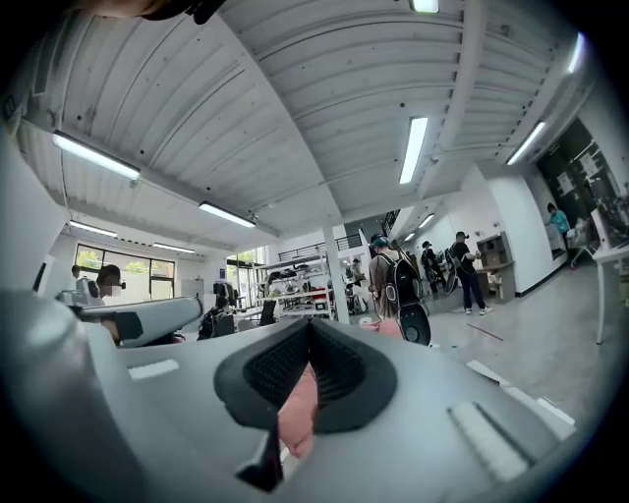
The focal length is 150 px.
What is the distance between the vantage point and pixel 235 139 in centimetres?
132.1

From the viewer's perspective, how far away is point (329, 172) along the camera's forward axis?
215.8 centimetres

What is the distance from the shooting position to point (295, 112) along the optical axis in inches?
46.35

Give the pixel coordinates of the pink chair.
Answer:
[296, 414]

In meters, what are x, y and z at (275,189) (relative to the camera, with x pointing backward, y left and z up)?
(-2.339, 0.626, 0.980)

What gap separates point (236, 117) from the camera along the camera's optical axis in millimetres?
1087

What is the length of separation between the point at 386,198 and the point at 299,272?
2621mm

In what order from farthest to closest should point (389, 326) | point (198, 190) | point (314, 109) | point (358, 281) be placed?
point (358, 281)
point (198, 190)
point (314, 109)
point (389, 326)

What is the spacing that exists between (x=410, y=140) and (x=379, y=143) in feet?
1.754

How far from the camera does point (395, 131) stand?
145.3cm

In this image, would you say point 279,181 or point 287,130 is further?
point 279,181

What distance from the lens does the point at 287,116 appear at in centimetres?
110.4

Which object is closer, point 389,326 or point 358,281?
point 389,326

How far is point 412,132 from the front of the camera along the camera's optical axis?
3.633 ft

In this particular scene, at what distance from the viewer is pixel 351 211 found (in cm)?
350.7

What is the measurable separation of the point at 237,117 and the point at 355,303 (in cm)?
378.8

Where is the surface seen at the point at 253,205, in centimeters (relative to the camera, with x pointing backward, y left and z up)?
(-268.6, 115.6, 81.1)

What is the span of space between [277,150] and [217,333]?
293.8 centimetres
